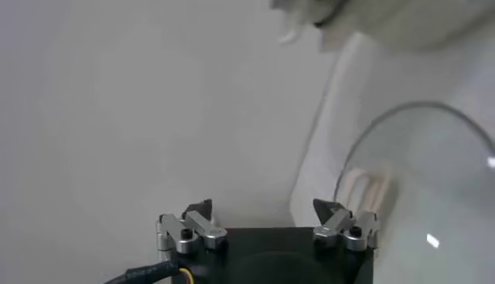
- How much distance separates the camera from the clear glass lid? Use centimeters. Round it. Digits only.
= 28
